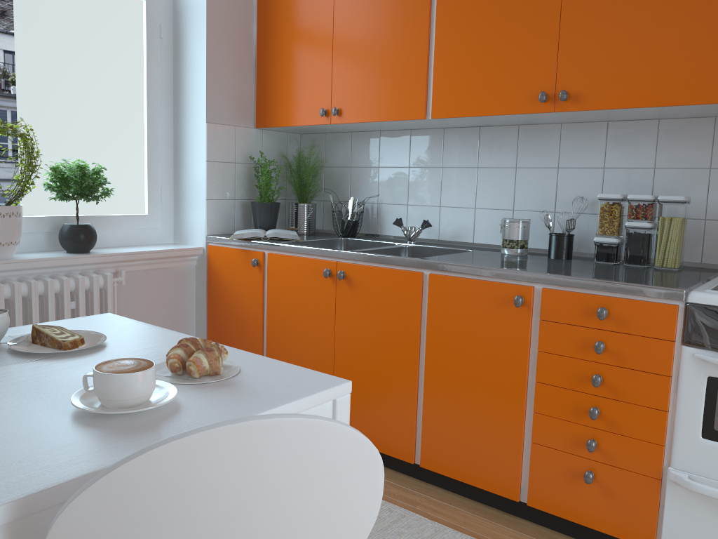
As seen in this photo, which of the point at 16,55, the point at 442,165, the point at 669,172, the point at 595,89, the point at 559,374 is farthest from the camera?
the point at 442,165

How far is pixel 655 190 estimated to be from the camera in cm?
239

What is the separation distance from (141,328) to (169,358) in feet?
1.36

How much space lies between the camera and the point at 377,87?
2.74 meters

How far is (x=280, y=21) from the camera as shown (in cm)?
308

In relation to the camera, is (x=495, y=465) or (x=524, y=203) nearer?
(x=495, y=465)

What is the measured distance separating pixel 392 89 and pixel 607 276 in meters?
1.24

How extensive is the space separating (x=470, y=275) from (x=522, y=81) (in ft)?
2.52

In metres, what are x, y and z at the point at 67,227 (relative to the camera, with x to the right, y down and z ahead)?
(-1.16, -0.15, 2.65)

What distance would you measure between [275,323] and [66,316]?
0.87m

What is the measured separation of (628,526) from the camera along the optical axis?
74.7 inches

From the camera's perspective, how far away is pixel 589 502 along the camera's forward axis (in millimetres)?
1968

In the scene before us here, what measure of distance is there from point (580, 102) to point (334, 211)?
135 centimetres

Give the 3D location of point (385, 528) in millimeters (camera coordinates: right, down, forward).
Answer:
(151, 878, 2057)

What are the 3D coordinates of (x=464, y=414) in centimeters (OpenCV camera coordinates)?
(45, 54, 223)

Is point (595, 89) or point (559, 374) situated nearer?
point (559, 374)

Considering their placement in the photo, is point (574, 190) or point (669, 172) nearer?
point (669, 172)

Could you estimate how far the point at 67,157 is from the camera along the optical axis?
2.77 meters

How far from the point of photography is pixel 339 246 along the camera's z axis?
10.4 feet

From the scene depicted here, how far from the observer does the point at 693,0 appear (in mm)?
1952

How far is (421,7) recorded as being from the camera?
2.57 meters

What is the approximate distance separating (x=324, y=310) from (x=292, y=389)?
5.04 ft

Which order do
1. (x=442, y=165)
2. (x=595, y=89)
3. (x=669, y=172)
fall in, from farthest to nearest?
(x=442, y=165), (x=669, y=172), (x=595, y=89)
